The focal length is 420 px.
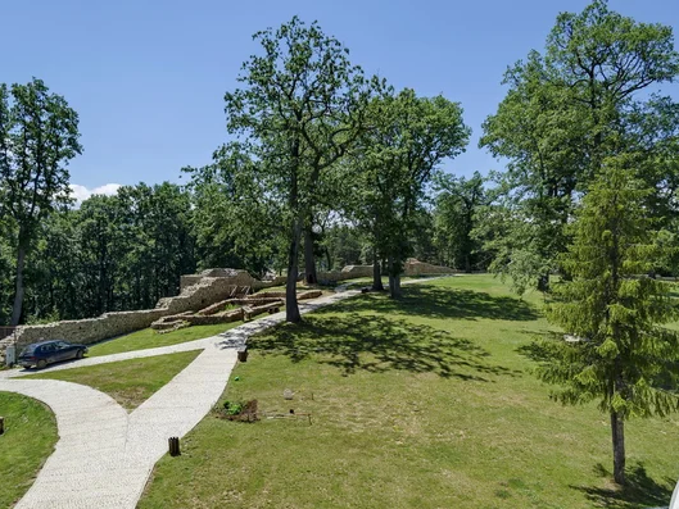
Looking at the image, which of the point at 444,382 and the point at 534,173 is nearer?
the point at 444,382

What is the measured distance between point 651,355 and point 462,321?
54.8ft

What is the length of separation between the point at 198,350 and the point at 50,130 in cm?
2183

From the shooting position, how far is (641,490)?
9804 millimetres

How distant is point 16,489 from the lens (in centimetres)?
826

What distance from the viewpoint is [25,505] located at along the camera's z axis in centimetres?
756

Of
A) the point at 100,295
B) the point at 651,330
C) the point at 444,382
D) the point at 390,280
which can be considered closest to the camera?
the point at 651,330

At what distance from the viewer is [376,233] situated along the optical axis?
27.1 meters

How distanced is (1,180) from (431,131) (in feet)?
104

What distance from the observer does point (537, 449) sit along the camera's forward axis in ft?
36.8

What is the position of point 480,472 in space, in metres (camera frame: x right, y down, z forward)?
(3.24, 5.03, 9.86)

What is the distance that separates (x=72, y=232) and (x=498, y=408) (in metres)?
50.0

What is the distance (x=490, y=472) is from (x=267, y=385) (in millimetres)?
7852

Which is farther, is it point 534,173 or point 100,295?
point 100,295

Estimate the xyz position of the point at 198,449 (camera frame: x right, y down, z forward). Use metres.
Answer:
(-3.37, 4.64, 9.89)

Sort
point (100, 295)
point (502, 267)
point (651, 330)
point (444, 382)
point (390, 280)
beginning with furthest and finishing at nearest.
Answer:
point (100, 295) > point (390, 280) > point (502, 267) > point (444, 382) > point (651, 330)

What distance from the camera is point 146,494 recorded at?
26.1 ft

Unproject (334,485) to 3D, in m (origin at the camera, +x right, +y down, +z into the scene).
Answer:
(-0.12, 4.77, 8.71)

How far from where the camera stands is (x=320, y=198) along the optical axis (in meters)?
23.4

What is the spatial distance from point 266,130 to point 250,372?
44.6ft

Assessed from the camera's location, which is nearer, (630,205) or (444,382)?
(630,205)

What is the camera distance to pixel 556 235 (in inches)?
720

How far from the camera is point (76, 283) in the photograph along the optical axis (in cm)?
4845
